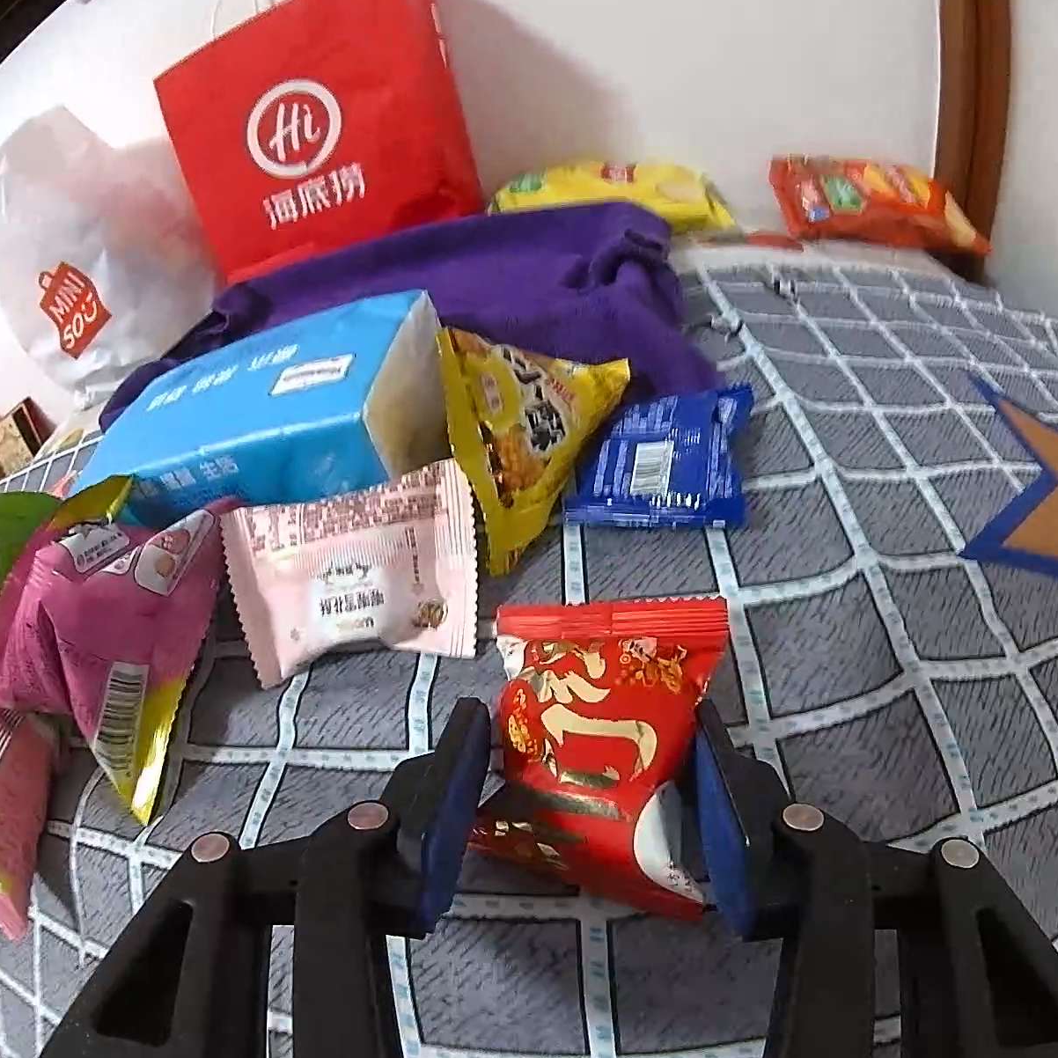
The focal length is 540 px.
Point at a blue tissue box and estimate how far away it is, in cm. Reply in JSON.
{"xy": [268, 418], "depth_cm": 13.4}
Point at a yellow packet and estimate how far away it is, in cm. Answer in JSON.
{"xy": [519, 427], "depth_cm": 14.5}
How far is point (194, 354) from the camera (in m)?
0.298
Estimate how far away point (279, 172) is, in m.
0.283
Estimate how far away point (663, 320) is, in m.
0.193
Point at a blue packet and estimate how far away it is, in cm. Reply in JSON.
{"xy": [664, 462], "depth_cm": 16.0}
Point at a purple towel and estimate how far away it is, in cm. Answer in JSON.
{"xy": [506, 277], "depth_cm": 29.9}
